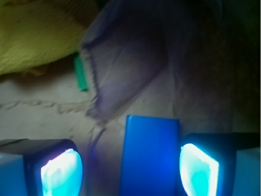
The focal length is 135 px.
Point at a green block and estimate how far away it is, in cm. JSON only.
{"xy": [80, 74], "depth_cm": 8.4}
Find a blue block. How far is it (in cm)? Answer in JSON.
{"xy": [149, 156], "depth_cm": 7.3}
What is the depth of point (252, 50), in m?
0.092
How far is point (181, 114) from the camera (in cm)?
9.2
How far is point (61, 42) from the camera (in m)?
0.080
